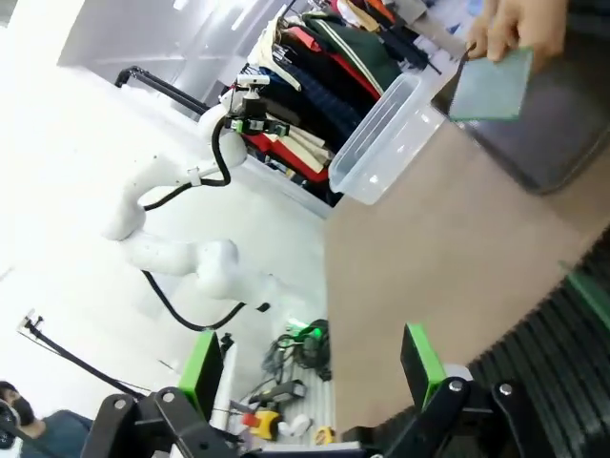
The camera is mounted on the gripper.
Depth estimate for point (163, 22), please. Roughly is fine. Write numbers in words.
Two hundred sixty centimetres.
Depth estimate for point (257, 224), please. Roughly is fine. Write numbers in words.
Two hundred eight centimetres.
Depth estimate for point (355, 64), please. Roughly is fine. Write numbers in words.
One hundred sixty-four centimetres.
